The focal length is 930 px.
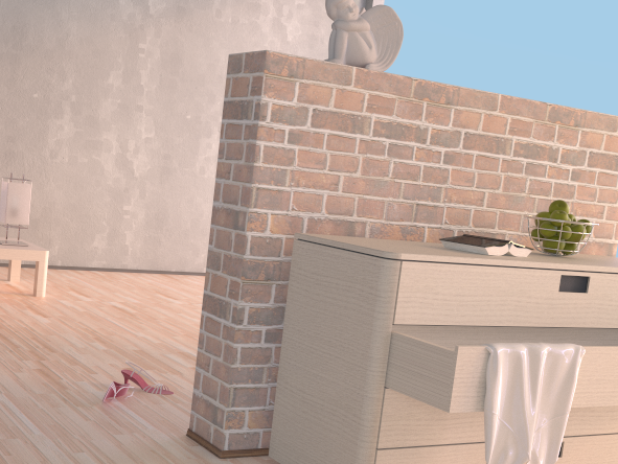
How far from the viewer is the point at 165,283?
575cm

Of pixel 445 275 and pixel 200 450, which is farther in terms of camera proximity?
pixel 200 450

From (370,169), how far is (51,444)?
44.1 inches

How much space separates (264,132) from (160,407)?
0.98 meters

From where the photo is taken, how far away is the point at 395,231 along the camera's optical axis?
8.63 feet

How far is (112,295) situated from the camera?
5011 millimetres

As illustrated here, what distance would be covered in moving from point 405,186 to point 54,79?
12.1 feet

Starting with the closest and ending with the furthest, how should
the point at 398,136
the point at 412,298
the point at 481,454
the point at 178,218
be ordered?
the point at 412,298 < the point at 481,454 < the point at 398,136 < the point at 178,218

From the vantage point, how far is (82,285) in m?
5.23

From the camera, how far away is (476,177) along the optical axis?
9.09ft

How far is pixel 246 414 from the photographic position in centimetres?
243

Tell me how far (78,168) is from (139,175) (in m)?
0.42

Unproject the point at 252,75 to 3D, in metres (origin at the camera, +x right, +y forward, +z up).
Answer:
(-0.15, 2.39, 0.40)

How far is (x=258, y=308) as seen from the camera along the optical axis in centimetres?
241

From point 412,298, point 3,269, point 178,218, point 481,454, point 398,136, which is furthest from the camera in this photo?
point 178,218

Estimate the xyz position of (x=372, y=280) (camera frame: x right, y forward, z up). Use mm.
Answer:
(142, 2094, -110)

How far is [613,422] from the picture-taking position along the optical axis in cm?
253

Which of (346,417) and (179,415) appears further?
(179,415)

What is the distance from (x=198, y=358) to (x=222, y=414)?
0.66ft

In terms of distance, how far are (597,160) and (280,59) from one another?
1216 millimetres

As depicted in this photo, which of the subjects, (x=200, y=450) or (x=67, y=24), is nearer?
(x=200, y=450)

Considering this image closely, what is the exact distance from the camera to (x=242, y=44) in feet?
21.0

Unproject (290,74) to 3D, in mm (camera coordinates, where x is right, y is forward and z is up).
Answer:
(-49, 2386, 399)
